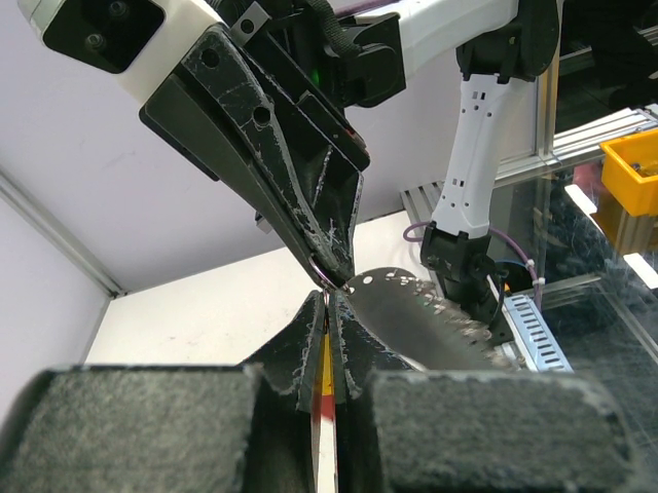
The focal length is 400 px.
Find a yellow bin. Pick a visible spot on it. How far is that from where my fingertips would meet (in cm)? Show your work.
Where the fingertips would meet: pixel (329, 299), depth ≈ 14.9 cm
Yellow bin: pixel (631, 156), depth ≈ 66.3 cm
Ahead = object depth - fingertip depth = 66.3 - 14.9 = 51.4 cm
Right of the fingertips ≈ 50.3 cm
Down from the fingertips ≈ -17.4 cm
Total distance = √(ahead² + right² + down²) = √(51.4² + 50.3² + (-17.4)²) = 74.0 cm
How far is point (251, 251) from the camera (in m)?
0.923
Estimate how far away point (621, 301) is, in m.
0.544
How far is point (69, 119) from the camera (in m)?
0.690
